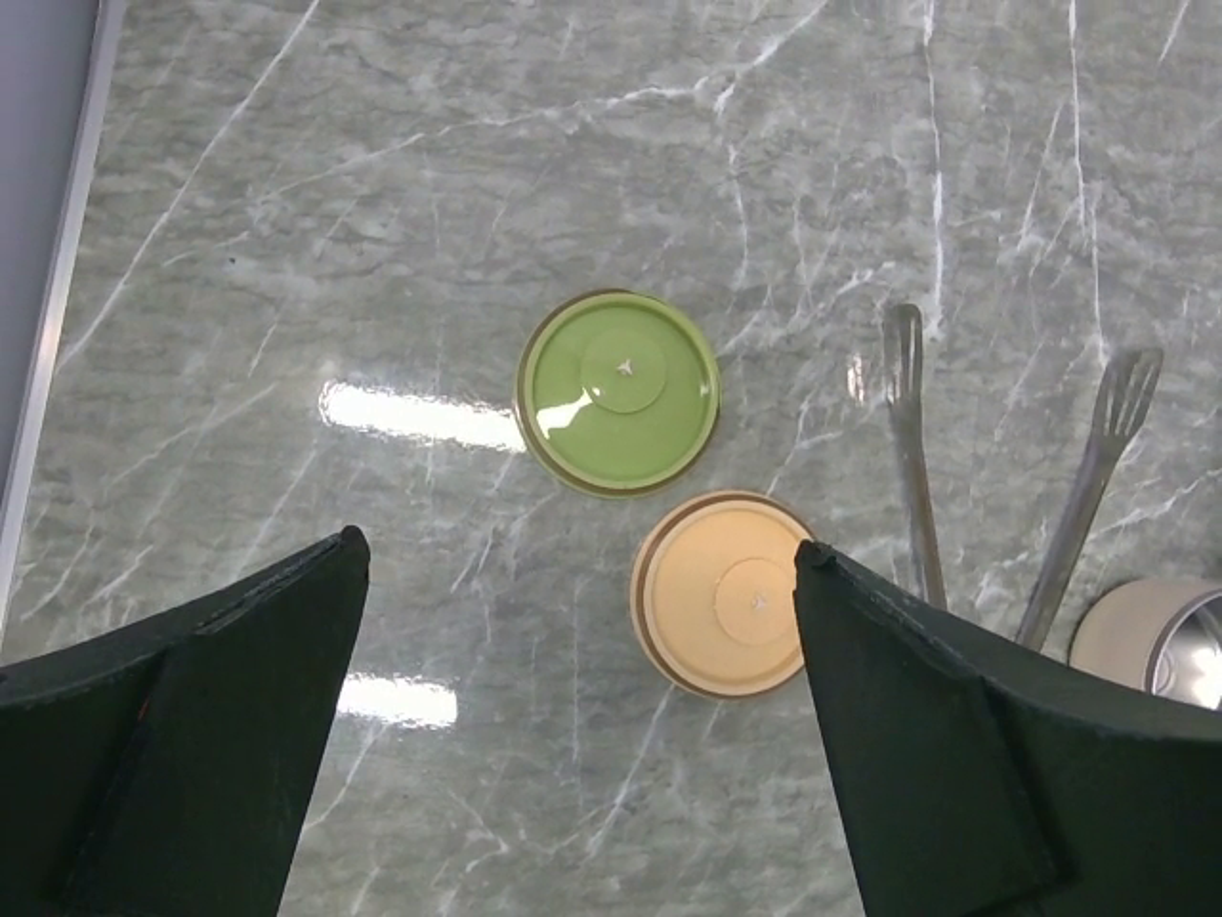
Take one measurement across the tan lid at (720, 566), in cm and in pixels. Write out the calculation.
Physical size ≈ 11.0 cm
Endpoints: (712, 696), (725, 492)
Size in pixels = √((725 - 712)² + (696 - 492)²) = 204 px
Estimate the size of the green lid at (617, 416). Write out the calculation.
Physical size ≈ 10.8 cm
Endpoints: (617, 291), (617, 493)
Size in pixels = 493 - 291 = 202 px
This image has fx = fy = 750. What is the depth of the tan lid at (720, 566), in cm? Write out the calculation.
Distance = focal length · physical size / size in pixels = 750 · 11.0 / 204 = 40.4 cm
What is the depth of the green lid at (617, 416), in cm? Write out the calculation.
Distance = focal length · physical size / size in pixels = 750 · 10.8 / 202 = 40.1 cm
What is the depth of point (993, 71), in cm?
45.9
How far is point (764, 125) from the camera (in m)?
0.43
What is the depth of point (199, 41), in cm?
38.9
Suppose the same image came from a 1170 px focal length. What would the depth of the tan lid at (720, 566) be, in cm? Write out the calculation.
Distance = focal length · physical size / size in pixels = 1170 · 11.0 / 204 = 63.1 cm
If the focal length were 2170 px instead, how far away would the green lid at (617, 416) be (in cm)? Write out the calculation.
Distance = focal length · physical size / size in pixels = 2170 · 10.8 / 202 = 116.0 cm
